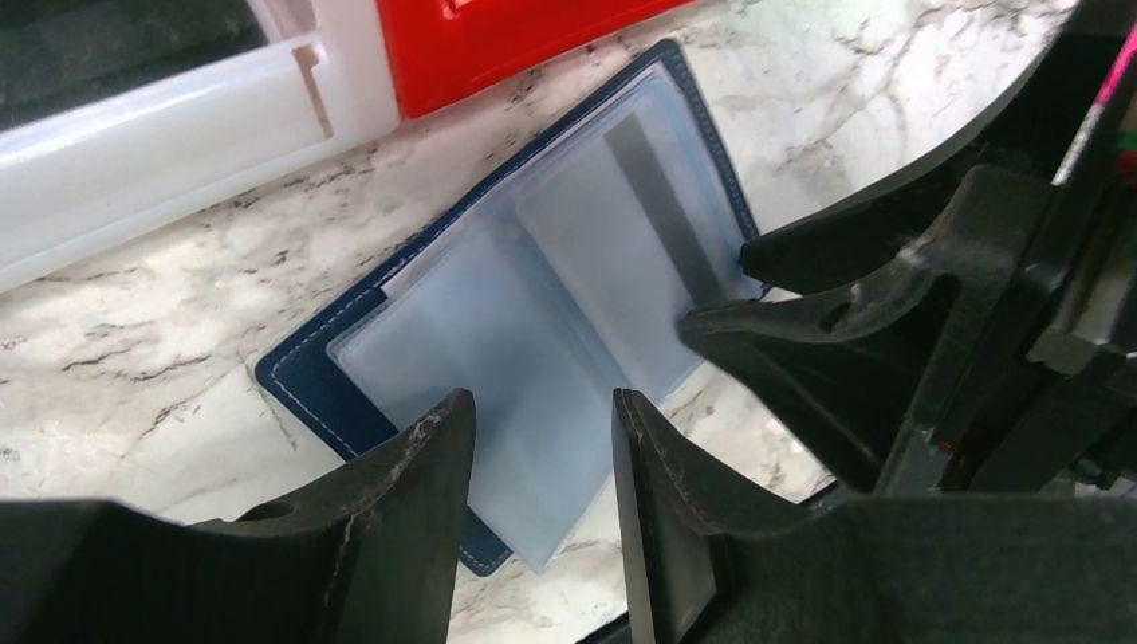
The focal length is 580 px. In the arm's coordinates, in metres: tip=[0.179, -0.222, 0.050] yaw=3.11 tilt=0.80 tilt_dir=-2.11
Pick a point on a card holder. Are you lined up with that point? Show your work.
Card holder: pixel (523, 307)
Going straight down, the gripper lands at: (507, 375)
Offset right in the picture ≈ 0.007 m
Offset up in the picture ≈ 0.019 m
Picture right, in the arm's axes = (cos(yaw), sin(yaw)) = (cos(3.11), sin(3.11)) = (-1.000, 0.032)
Picture up, in the arm's axes = (-sin(yaw), cos(yaw)) = (-0.032, -1.000)
Move = offset right × picture right + offset up × picture up = 0.007 × (-1.000, 0.032) + 0.019 × (-0.032, -1.000) = (-0.008, -0.019) m
Target = tip + move = (0.179, -0.222) + (-0.008, -0.019) = (0.171, -0.241) m
Distance to move = √((-0.008)² + (-0.019)²) = 0.021 m
Lined up (within 0.02 m)? 0.021 ≥ 0.02, so no
